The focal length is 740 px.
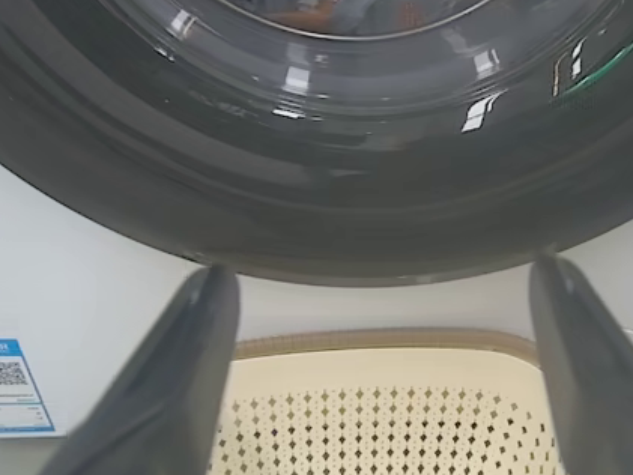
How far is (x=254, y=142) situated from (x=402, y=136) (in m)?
0.07

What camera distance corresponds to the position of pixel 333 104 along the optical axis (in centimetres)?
37.4

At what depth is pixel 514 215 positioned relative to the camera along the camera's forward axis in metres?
0.36

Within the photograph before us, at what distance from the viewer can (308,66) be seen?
1.233 ft

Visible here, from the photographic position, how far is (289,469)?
542 mm

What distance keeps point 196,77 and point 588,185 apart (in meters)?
0.20

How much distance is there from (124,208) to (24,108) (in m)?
0.07

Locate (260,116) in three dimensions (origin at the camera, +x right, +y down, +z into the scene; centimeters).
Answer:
(-2.7, -6.0, 36.3)

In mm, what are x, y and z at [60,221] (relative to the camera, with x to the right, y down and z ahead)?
(-142, -10, 430)

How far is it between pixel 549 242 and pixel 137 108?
0.22 metres

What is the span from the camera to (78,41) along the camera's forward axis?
33.8 cm

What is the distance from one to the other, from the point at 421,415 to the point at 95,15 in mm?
336

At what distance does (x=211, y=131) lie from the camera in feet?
1.18

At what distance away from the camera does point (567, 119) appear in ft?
1.14

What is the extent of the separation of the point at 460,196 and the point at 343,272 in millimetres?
77

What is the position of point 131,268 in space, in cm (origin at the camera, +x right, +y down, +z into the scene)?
(-10.8, 1.7, 45.5)

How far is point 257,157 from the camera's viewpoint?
0.36 meters

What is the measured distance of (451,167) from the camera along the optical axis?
14.30 inches
